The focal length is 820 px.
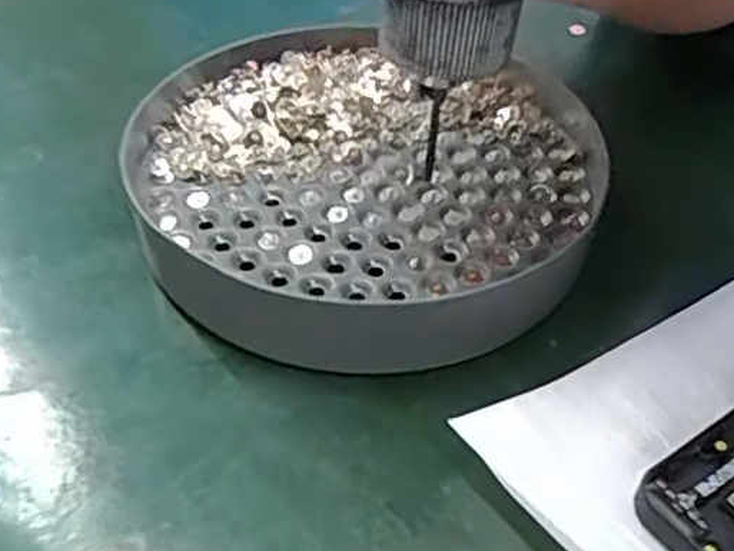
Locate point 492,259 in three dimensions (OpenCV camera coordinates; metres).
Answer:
(0.029, -0.004, 0.187)

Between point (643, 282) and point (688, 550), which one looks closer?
point (688, 550)

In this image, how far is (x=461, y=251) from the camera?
0.620ft

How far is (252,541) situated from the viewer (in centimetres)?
14.6

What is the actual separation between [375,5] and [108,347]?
17.4 centimetres

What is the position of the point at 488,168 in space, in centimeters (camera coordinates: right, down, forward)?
(3.1, -2.7, 21.3)

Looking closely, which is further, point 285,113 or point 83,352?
point 285,113

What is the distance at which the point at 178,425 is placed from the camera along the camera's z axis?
0.166 m

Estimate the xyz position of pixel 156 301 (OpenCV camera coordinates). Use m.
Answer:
(-0.048, 0.006, 0.193)

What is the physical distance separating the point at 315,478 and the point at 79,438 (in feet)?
0.156

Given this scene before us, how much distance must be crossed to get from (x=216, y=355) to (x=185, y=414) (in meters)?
0.017

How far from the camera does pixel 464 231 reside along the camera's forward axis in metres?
0.193

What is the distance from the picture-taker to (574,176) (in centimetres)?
21.0

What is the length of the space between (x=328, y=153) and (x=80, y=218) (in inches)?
2.56

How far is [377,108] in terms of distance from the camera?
8.99 inches

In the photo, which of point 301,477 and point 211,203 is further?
point 211,203

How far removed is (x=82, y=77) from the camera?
267mm

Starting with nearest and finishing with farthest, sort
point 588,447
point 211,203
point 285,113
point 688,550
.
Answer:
point 688,550 → point 588,447 → point 211,203 → point 285,113

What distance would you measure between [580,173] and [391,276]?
6.3 centimetres

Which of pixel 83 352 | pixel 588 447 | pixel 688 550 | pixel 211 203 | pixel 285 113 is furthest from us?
pixel 285 113

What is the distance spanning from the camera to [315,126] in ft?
0.727

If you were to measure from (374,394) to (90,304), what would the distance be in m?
0.070

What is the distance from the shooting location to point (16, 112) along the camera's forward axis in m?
0.251
